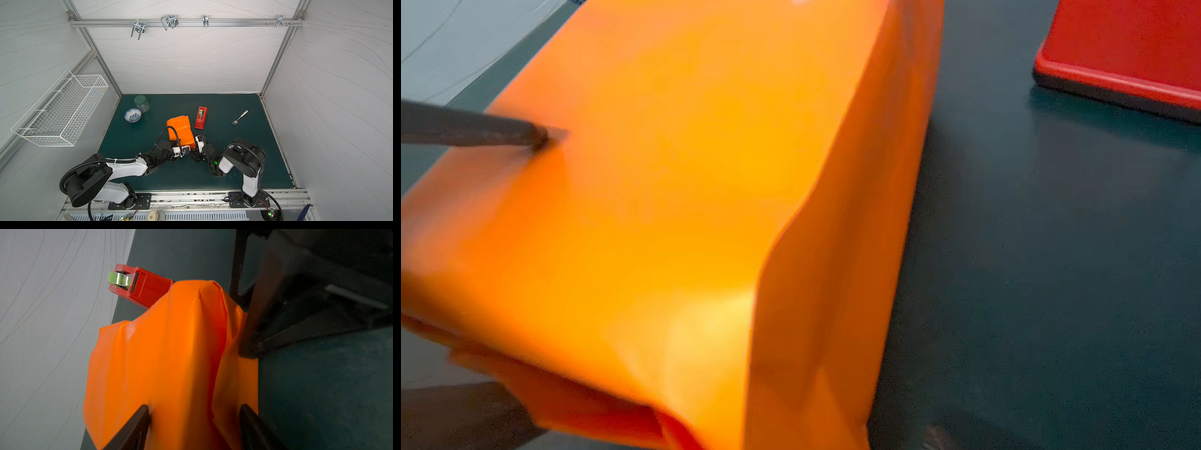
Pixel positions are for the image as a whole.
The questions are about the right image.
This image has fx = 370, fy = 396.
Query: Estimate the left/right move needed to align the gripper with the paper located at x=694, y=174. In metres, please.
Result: About 0.02 metres left, I think.
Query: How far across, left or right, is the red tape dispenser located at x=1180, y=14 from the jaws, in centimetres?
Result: That's 11 centimetres right.
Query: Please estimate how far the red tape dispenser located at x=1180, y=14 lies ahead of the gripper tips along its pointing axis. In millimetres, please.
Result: 63 millimetres more.
